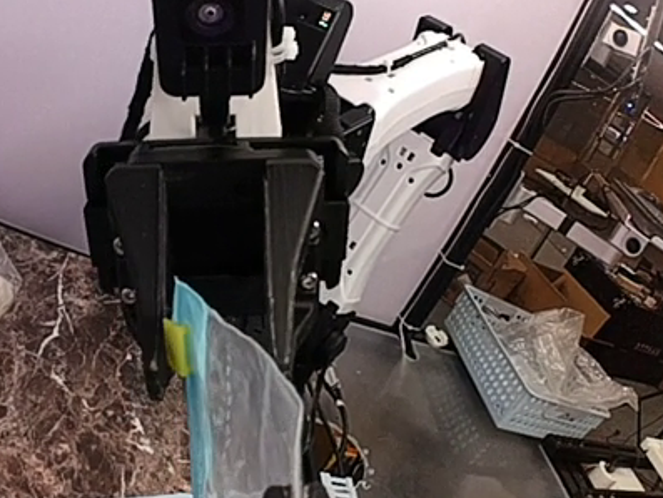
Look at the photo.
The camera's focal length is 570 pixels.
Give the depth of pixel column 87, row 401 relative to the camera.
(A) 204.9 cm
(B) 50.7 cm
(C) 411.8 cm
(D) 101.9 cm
(B) 50.7 cm
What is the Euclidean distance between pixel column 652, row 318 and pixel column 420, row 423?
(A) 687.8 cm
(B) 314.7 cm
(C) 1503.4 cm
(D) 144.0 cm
(B) 314.7 cm
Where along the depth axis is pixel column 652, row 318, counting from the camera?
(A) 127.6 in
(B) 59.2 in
(A) 127.6 in
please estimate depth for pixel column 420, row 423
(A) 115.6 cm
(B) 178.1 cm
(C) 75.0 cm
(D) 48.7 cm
(C) 75.0 cm
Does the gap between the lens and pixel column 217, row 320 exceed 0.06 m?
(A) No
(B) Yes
(B) Yes
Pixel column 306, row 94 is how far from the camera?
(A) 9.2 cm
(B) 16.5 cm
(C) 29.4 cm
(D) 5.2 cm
(C) 29.4 cm
